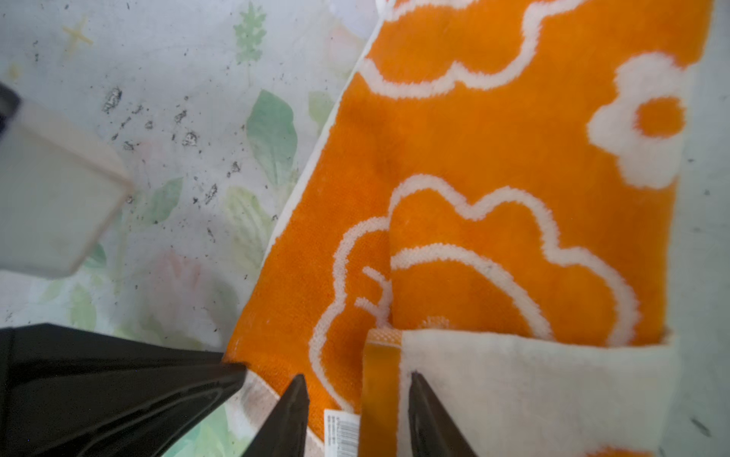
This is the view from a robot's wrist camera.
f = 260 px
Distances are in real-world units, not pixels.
how far apart pixel (612, 439) and pixel (432, 314)
Round it. Tell me briefly. Approximately 0.07 meters.
When you look at this photo, can you tell me which of the two, pixel (64, 39) or pixel (544, 385), is positioned farther away from the camera that took it? Tell me briefly. pixel (64, 39)
Estimate the camera's range to pixel (444, 147). Round it. Answer in a sentence. The camera is 0.12 meters from pixel (444, 147).
What distance is pixel (280, 390) from the camera at? Round it. Tell me briefly. About 0.13 meters.
Estimate depth: pixel (612, 439). Round it. Answer in a sentence. It's 0.09 meters away.
Find the distance between pixel (432, 314) and the camera. Round it. Tell me briefly. Looks like 0.11 meters.
how about pixel (320, 171), is it farther than 0.07 meters from the camera Yes
How far would I have to move to get from pixel (544, 385) to pixel (320, 171) in a straight line? Round it. Answer in a sentence. My estimate is 0.13 meters.
